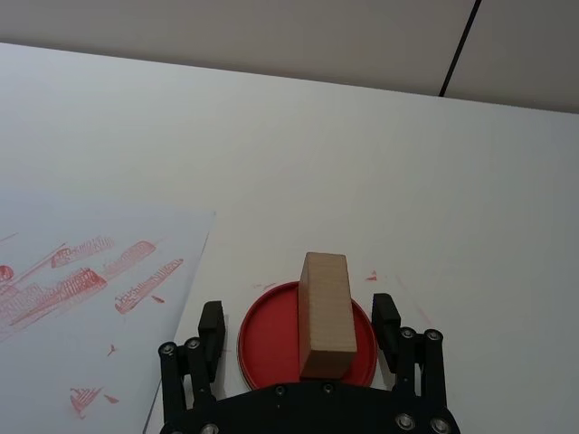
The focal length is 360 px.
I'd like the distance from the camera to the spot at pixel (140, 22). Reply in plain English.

Maybe 0.331 m.

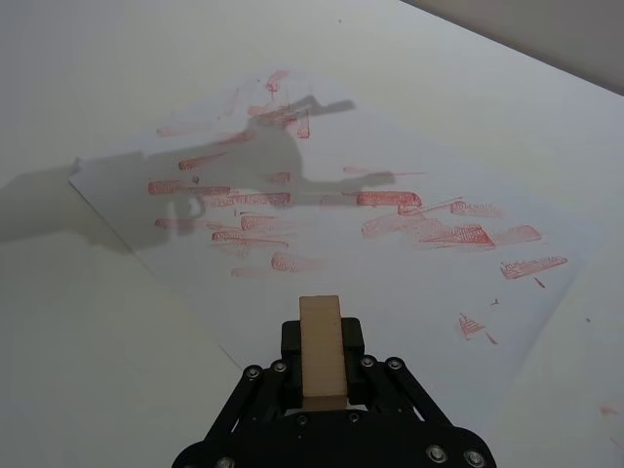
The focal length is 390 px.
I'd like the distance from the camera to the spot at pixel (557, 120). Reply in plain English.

Maybe 0.287 m.

